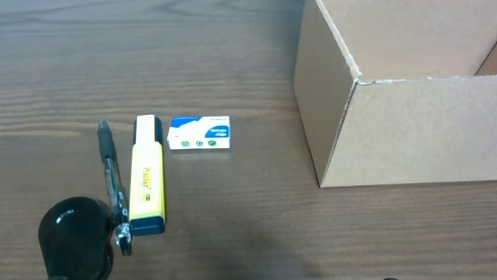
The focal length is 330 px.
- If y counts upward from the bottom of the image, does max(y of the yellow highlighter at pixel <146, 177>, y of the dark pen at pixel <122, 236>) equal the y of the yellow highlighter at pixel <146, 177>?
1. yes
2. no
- 1
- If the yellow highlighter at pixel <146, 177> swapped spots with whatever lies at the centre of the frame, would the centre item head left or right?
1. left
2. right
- 1
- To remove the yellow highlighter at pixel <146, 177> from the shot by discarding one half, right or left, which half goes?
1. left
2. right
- 1
